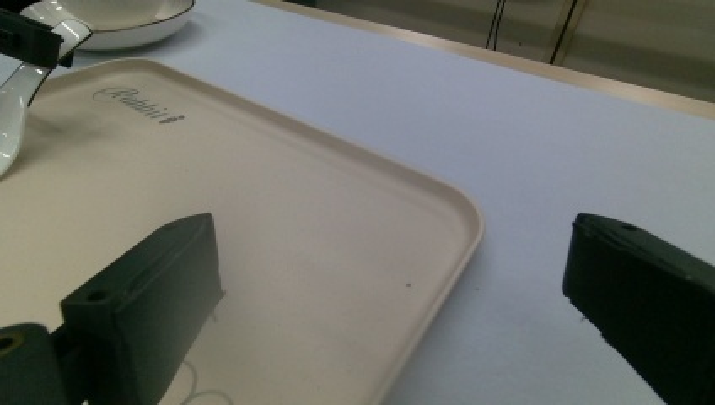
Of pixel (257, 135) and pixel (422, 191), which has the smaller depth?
Pixel (422, 191)
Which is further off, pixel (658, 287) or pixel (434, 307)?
Pixel (434, 307)
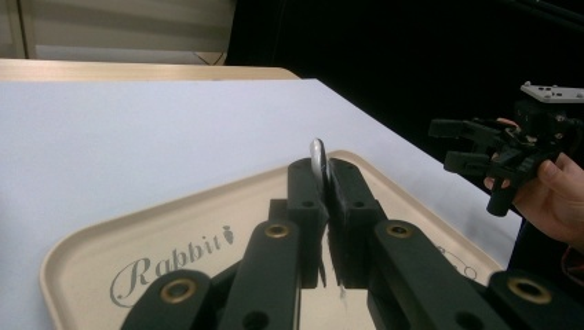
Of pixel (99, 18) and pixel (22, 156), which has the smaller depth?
Pixel (22, 156)
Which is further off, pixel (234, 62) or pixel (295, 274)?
Pixel (234, 62)
